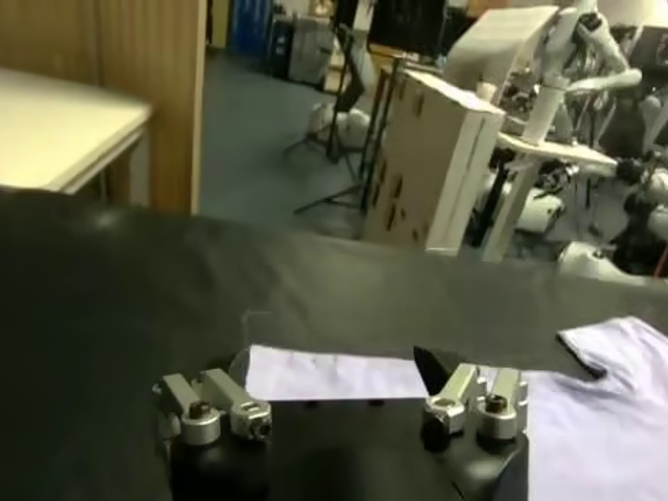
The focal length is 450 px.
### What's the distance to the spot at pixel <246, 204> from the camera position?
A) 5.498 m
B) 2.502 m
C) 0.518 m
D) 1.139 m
B

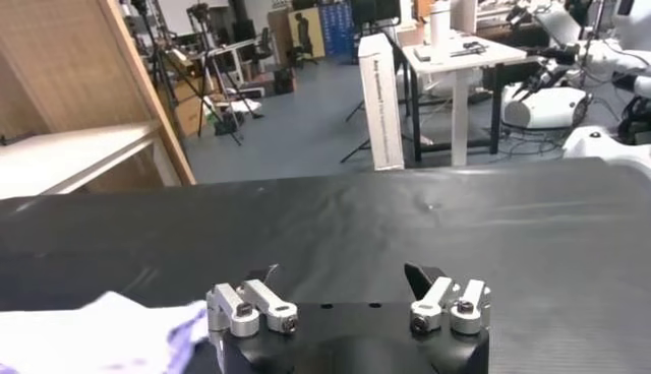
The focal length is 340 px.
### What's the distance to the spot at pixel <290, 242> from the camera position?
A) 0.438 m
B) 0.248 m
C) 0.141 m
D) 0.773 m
A

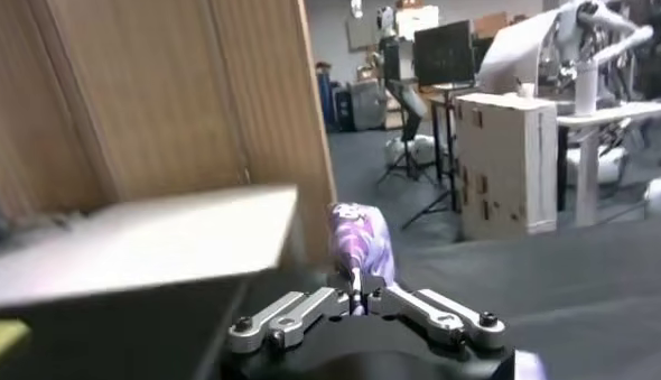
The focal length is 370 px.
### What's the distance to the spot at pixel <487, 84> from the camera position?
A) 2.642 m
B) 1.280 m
A

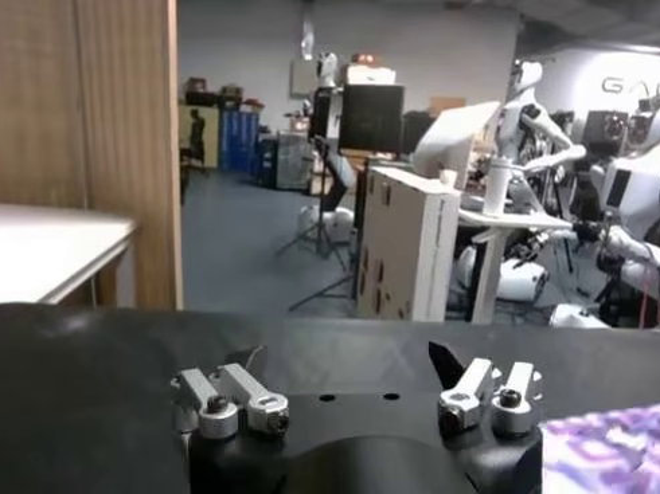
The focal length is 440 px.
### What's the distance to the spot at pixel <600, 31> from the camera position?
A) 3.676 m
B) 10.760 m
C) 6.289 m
C

